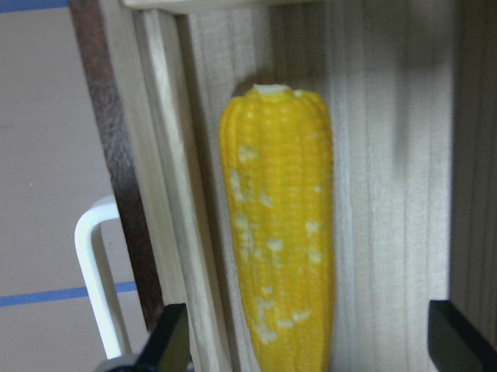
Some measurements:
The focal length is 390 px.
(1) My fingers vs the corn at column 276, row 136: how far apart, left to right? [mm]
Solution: 12 millimetres to the left.
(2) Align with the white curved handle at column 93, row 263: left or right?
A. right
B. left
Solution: B. left
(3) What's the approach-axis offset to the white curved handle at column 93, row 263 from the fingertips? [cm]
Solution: 1.5 centimetres.
